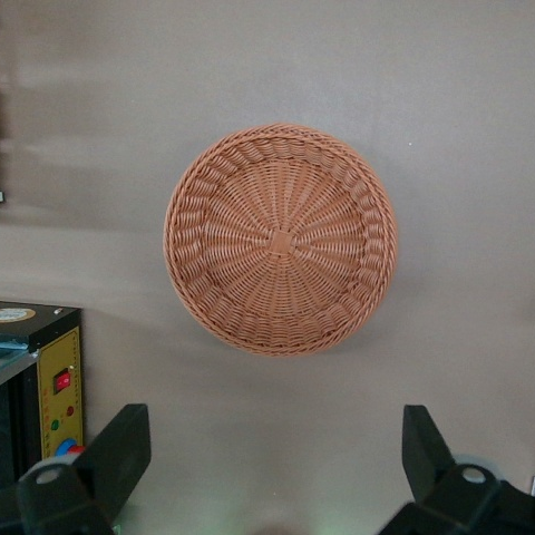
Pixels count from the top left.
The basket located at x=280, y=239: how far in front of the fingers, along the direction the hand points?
about 16.8in
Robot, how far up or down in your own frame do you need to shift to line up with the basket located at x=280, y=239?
1.1in up
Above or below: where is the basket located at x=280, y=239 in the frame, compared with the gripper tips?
above
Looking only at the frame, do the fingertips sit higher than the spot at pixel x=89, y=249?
no
